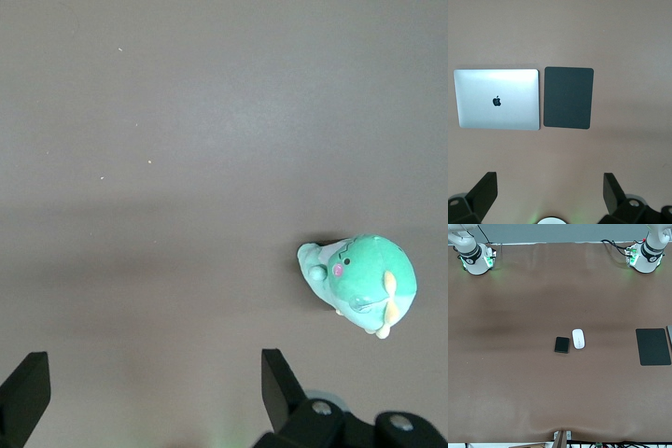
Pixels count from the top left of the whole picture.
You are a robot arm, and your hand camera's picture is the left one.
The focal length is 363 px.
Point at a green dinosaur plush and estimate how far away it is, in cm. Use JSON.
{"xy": [364, 282], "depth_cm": 44.3}
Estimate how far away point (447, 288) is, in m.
0.61
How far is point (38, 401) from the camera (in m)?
0.14
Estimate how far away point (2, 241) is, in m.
0.63
